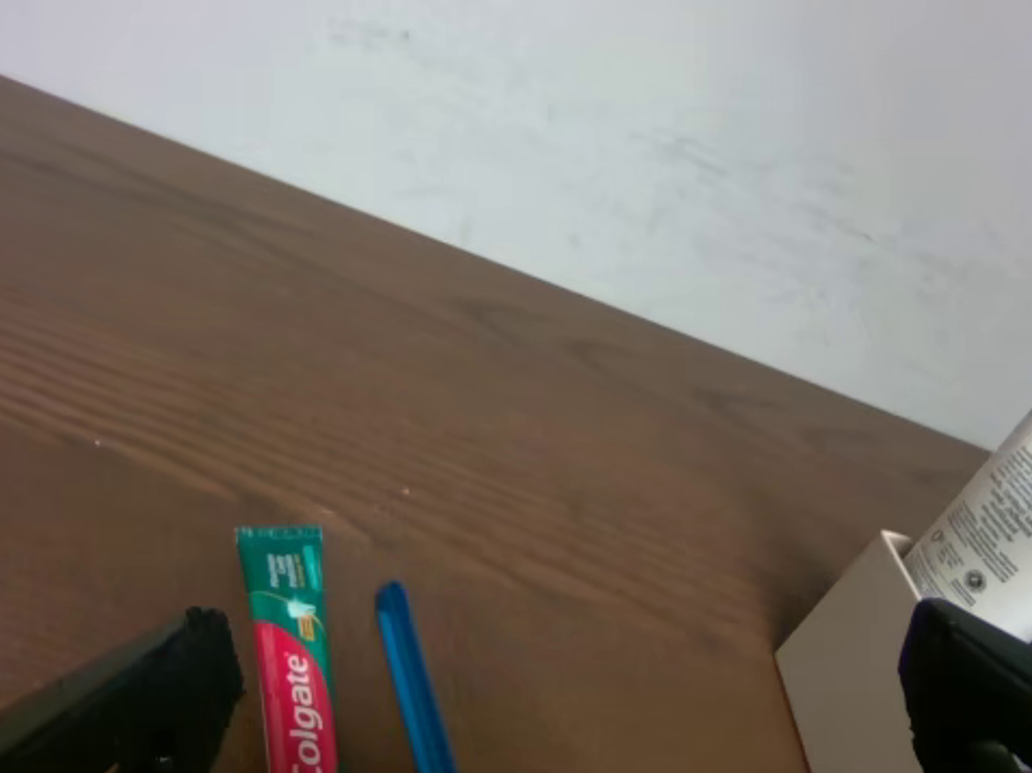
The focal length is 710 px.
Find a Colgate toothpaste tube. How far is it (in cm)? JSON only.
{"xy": [280, 551], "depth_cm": 28.3}
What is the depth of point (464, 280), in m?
0.564
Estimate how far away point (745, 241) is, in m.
0.594
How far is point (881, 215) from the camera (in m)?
0.577
